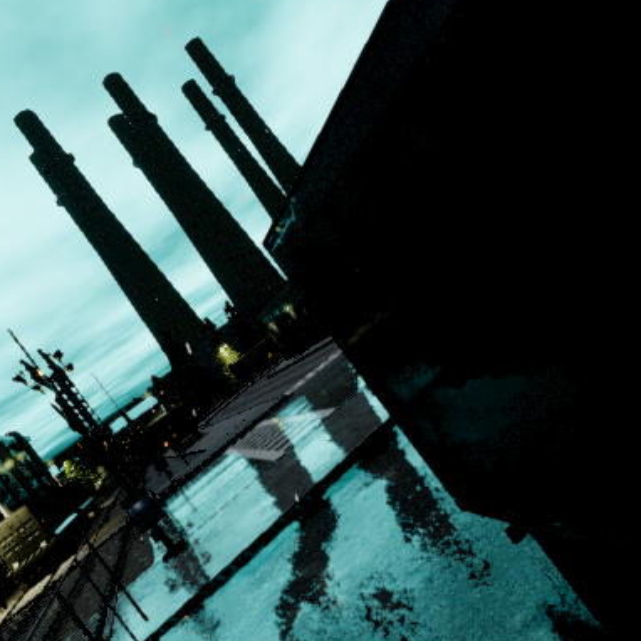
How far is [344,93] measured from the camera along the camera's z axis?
8.32ft

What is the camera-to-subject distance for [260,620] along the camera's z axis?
7703 mm

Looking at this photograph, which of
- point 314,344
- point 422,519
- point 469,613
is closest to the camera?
point 469,613

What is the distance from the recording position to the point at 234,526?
1260 cm

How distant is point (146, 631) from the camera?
9.96 meters

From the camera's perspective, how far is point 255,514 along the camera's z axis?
12212 mm

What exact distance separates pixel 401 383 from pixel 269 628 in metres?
5.13

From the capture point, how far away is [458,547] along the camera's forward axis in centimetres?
642

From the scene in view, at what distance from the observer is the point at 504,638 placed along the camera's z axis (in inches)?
185

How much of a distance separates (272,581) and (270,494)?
3.99 meters

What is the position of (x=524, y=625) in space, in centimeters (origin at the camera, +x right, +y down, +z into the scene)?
(178, 268, 467)

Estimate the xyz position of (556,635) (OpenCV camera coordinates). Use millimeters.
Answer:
(1922, 2576, 4348)

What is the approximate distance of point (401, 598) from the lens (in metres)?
6.30

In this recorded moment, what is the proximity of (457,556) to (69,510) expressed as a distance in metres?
43.9

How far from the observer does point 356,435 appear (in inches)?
490

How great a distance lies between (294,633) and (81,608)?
13293 millimetres

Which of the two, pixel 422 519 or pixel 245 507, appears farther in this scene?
pixel 245 507

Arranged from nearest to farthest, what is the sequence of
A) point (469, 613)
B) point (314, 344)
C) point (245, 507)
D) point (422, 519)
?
1. point (469, 613)
2. point (422, 519)
3. point (245, 507)
4. point (314, 344)

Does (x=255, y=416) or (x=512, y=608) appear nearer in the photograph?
(x=512, y=608)

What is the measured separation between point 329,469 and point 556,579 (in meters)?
6.88

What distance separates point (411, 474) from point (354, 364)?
5579mm

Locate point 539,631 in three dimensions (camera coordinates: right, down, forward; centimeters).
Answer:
(185, 263, 450)

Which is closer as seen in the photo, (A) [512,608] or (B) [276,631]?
(A) [512,608]
